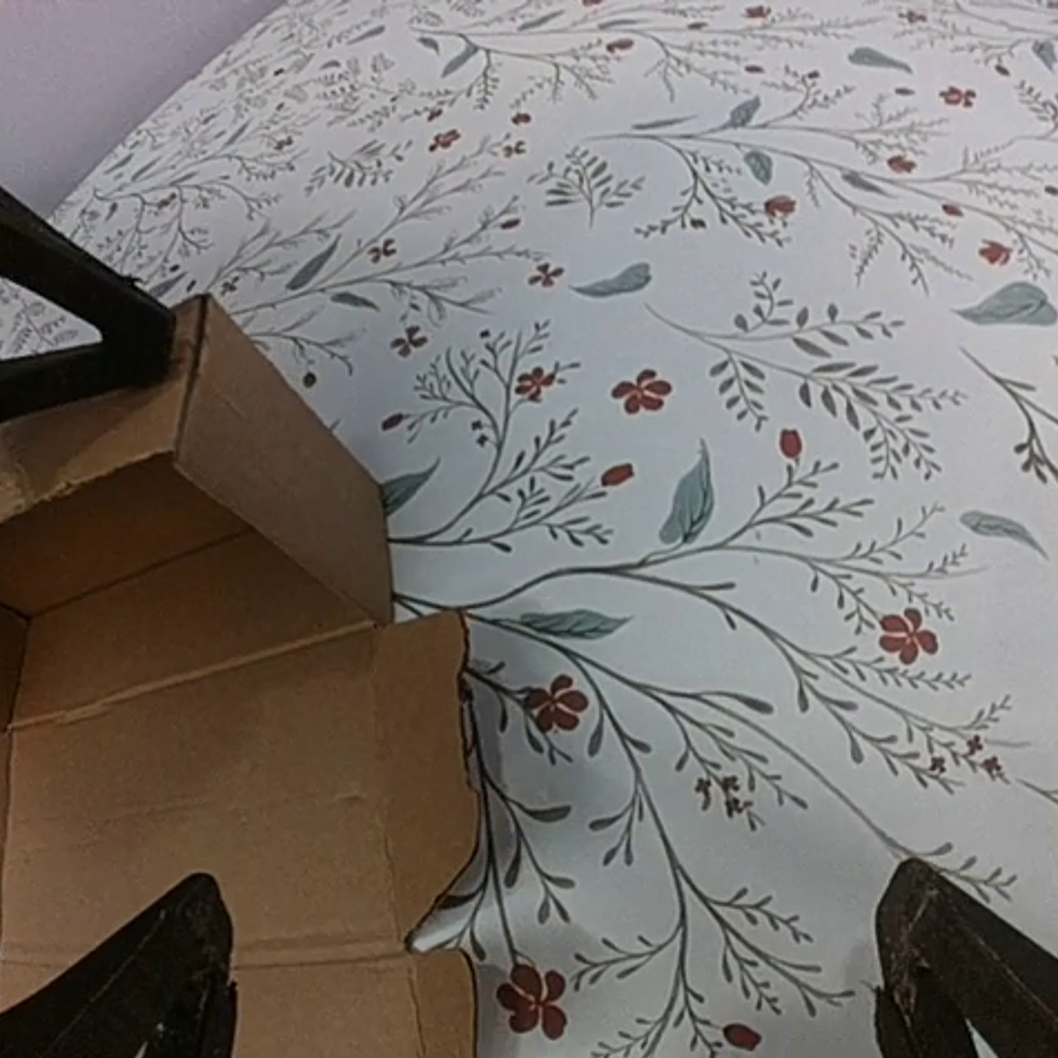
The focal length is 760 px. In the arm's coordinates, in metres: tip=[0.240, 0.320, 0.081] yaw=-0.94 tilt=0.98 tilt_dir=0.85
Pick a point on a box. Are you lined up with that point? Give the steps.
Box: pixel (132, 580)
Spot straight below the gripper: (658, 916)
Offset right in the image ≈ -0.183 m
Offset up in the image ≈ 0.111 m
Image right, in the arm's axes = (cos(yaw), sin(yaw)) = (cos(-0.94), sin(-0.94)) = (0.590, -0.808)
Image up, in the arm's axes = (-sin(yaw), cos(yaw)) = (0.808, 0.590)
Move = offset right * image right + offset up * image up = -0.183 * (0.590, -0.808) + 0.111 * (0.808, 0.590) = (-0.018, 0.213) m
New position = tip + move = (0.240, 0.320) + (-0.018, 0.213) = (0.222, 0.533) m
Distance to move = sqrt((-0.018)^2 + 0.213^2) = 0.214 m
Lined up (within 0.02 m)? 0.214 >= 0.02, so no
